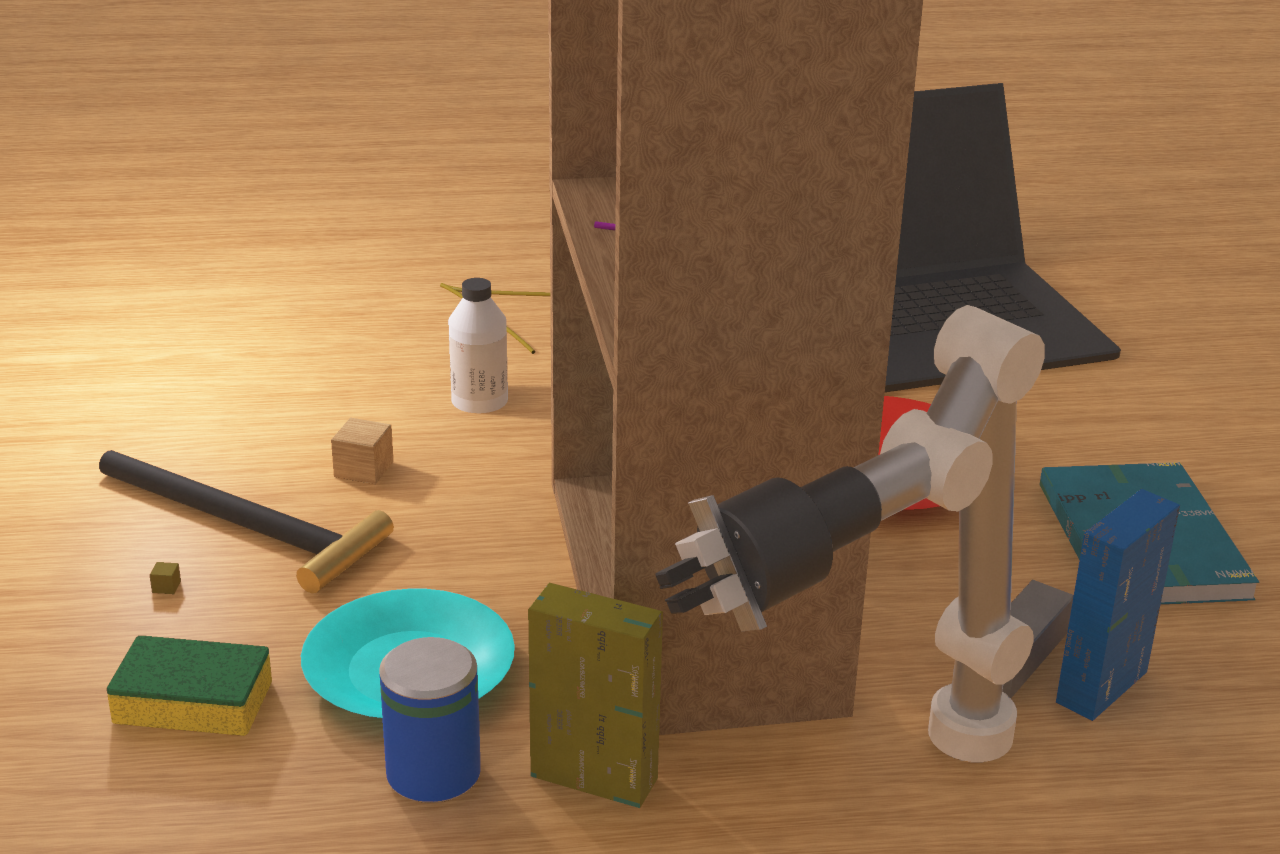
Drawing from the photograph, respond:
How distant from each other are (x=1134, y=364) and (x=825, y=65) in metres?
0.953

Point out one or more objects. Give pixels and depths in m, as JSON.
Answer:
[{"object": "sponge", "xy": [190, 685], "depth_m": 1.497}, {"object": "bottle", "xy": [478, 350], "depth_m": 1.915}]

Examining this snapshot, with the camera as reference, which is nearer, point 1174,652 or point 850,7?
point 850,7

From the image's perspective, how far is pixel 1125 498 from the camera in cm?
179.5

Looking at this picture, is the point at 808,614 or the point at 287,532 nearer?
the point at 808,614

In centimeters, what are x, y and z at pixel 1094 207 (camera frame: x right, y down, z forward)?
(59.8, -28.9, 244.6)

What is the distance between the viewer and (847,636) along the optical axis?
149.2 centimetres

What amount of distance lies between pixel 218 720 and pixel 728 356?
517 mm

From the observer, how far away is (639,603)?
1.440m

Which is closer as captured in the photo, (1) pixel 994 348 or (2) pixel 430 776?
(1) pixel 994 348

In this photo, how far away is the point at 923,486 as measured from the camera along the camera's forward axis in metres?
1.245

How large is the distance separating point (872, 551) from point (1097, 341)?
0.505m

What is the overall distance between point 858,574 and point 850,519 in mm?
263

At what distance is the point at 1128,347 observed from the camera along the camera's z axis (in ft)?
6.916

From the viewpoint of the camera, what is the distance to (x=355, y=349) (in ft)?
6.789

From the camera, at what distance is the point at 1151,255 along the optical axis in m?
2.321

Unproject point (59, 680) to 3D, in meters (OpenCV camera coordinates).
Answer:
(-0.487, 0.213, 1.557)

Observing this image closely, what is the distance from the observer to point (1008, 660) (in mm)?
1445
